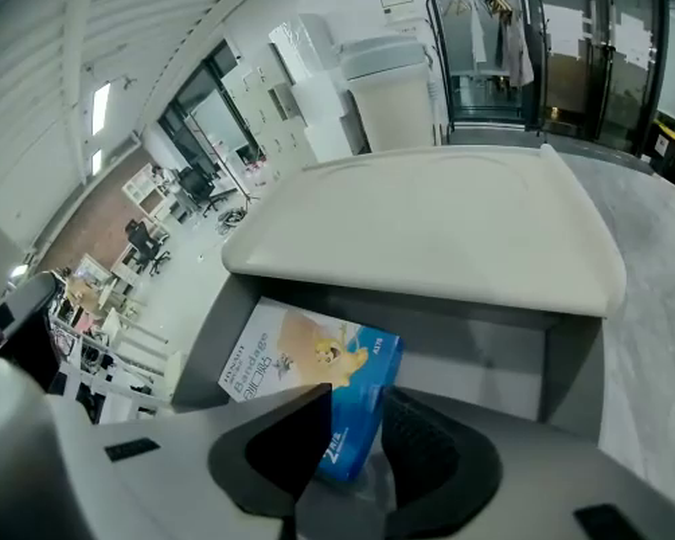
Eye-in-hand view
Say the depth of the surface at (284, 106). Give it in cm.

179.9cm

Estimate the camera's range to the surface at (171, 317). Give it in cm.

239.2cm

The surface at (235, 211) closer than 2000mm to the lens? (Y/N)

N

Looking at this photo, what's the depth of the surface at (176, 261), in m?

3.440m

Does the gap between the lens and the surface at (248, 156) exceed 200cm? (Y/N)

Y

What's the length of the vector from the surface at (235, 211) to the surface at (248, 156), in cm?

140.3cm

